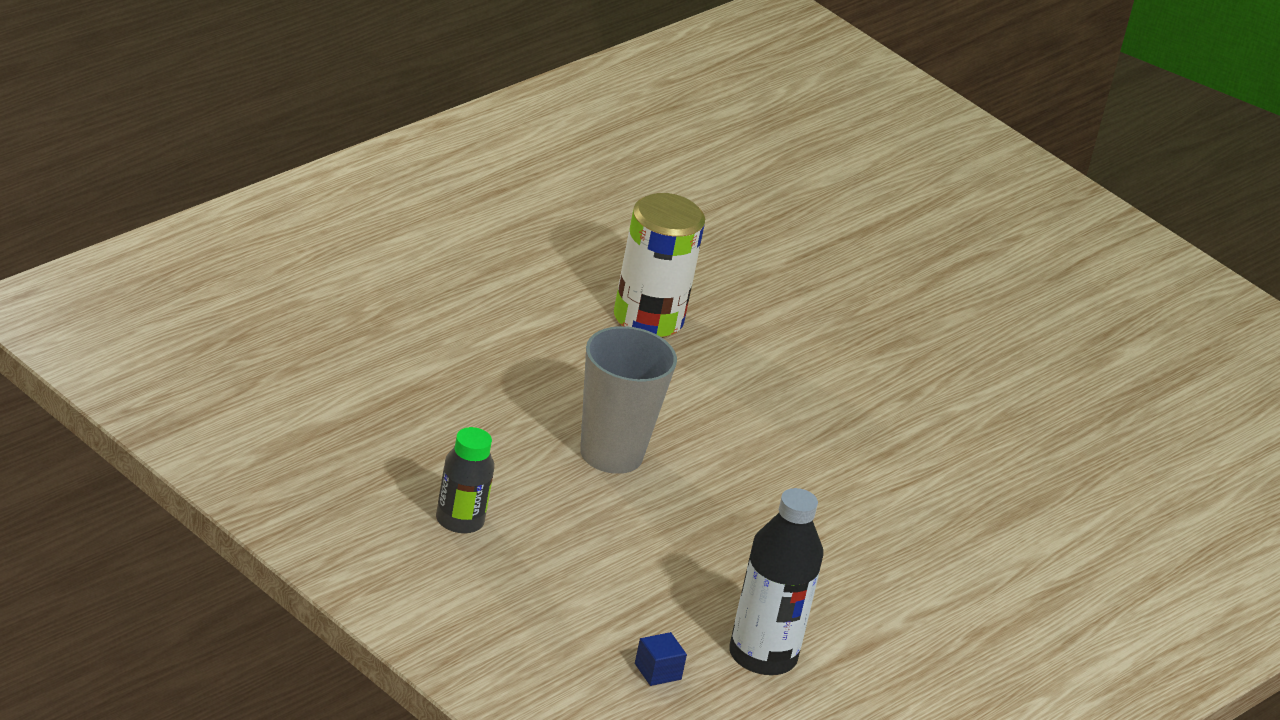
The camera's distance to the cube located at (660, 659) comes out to 3.30 metres.
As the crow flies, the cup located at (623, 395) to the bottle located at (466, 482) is 0.17 metres.
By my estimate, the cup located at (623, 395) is 3.47 metres from the camera.
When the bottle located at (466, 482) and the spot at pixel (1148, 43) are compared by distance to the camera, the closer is the bottle located at (466, 482).
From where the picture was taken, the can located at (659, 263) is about 3.66 metres away.
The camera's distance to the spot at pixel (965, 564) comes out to 3.51 metres.
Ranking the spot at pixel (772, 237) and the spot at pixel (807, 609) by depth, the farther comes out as the spot at pixel (772, 237).
